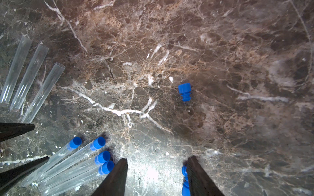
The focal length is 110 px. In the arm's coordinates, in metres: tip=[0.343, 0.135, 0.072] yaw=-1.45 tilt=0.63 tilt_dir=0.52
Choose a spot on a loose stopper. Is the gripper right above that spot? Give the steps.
Loose stopper: at (184, 92)
Spot straight below the gripper: (167, 144)
Error right in the image ≈ 0.024 m
Error up in the image ≈ 0.065 m
Image right, in the arm's axes = (cos(yaw), sin(yaw)) = (cos(-1.45), sin(-1.45)) = (0.121, -0.993)
Image up, in the arm's axes = (-sin(yaw), cos(yaw)) = (0.993, 0.121)
Move = error right × image right + error up × image up = 0.024 × (0.121, -0.993) + 0.065 × (0.993, 0.121) = (0.067, -0.016) m
Goal = tip + move = (0.343, 0.135) + (0.067, -0.016) = (0.410, 0.119) m
Distance to move = √(0.067² + (-0.016)²) = 0.069 m
Lined up (within 0.02 m)? 0.069 ≥ 0.02, so no
